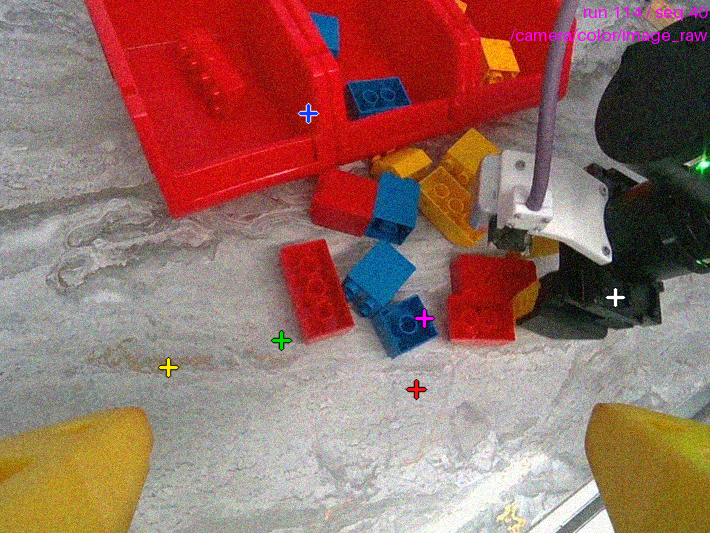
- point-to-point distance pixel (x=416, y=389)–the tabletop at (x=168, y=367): 16cm
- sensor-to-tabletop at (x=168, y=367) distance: 27cm
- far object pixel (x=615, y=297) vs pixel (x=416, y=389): pixel (x=416, y=389)
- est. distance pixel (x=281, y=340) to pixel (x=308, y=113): 16cm
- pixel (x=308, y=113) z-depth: 30cm
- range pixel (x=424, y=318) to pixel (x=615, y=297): 11cm
